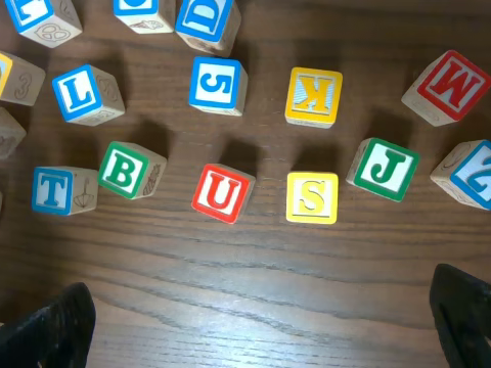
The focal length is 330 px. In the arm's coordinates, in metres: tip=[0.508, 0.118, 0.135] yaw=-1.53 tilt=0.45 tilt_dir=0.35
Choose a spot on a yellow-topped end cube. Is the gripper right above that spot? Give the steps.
Yellow-topped end cube: at (312, 187)
Going straight down, the gripper lands at: (281, 232)
Offset right in the picture ~ 0.020 m
Offset up in the picture ~ 0.032 m
Picture right, in the arm's axes = (cos(yaw), sin(yaw)) = (cos(-1.53), sin(-1.53)) = (0.041, -0.999)
Picture up, in the arm's axes = (-sin(yaw), cos(yaw)) = (0.999, 0.041)
Move = offset right * picture right + offset up * picture up = 0.020 * (0.041, -0.999) + 0.032 * (0.999, 0.041) = (0.033, -0.019) m
Target = tip + move = (0.508, 0.118) + (0.033, -0.019) = (0.541, 0.099) m
Length of the move = sqrt(0.033**2 + (-0.019)**2) = 0.038 m
Lined up (within 0.02 m)? 0.038 >= 0.02, so no
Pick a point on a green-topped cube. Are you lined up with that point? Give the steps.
Green-topped cube: at (381, 174)
Going straight down, the gripper lands at: (281, 232)
Offset right in the picture ~ 0.060 m
Offset up in the picture ~ 0.040 m
Picture right, in the arm's axes = (cos(yaw), sin(yaw)) = (cos(-1.53), sin(-1.53)) = (0.041, -0.999)
Picture up, in the arm's axes = (-sin(yaw), cos(yaw)) = (0.999, 0.041)
Move = offset right * picture right + offset up * picture up = 0.060 * (0.041, -0.999) + 0.040 * (0.999, 0.041) = (0.042, -0.058) m
Target = tip + move = (0.508, 0.118) + (0.042, -0.058) = (0.550, 0.060) m
Length of the move = sqrt(0.042**2 + (-0.058)**2) = 0.072 m
Lined up (within 0.02 m)? 0.072 >= 0.02, so no
